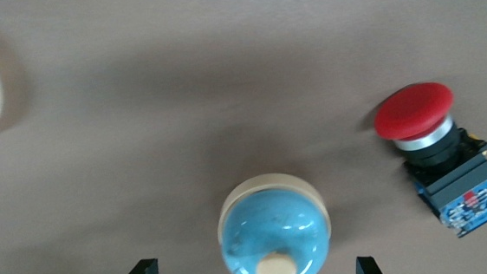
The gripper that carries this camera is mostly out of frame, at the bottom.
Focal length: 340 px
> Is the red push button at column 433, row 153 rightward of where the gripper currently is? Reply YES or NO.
YES
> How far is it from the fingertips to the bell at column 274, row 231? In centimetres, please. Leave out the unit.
1.8
